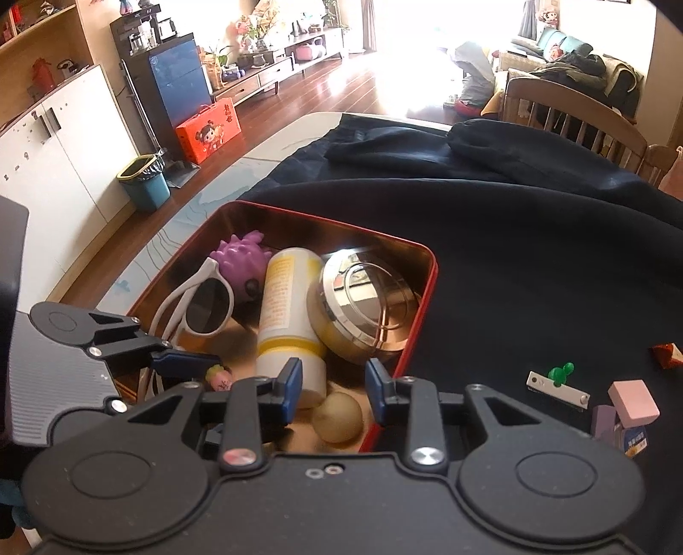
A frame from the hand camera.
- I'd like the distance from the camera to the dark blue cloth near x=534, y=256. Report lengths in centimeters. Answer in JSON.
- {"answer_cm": 25.5}
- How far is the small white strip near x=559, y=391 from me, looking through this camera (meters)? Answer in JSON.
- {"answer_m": 0.183}
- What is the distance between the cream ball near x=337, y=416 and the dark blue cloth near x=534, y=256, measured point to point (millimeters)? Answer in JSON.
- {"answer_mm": 226}
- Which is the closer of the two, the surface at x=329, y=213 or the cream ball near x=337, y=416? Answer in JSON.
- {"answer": "cream ball near x=337, y=416"}
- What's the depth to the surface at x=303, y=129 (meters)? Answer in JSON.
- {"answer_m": 0.451}
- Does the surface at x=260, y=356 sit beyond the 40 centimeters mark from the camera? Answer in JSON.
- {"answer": false}
